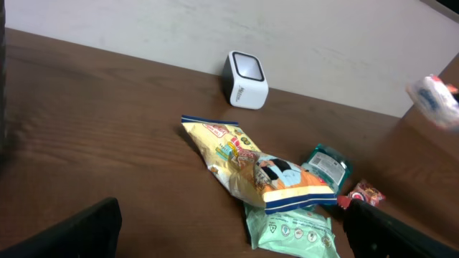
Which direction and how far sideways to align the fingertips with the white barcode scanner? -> Right 0.031 m.
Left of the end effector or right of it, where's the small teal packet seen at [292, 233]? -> Right.
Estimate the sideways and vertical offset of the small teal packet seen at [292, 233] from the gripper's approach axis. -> Right 0.070 m; down 0.149 m.
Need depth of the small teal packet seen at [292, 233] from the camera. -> 0.263 m.
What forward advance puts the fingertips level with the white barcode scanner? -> 0.409 m.
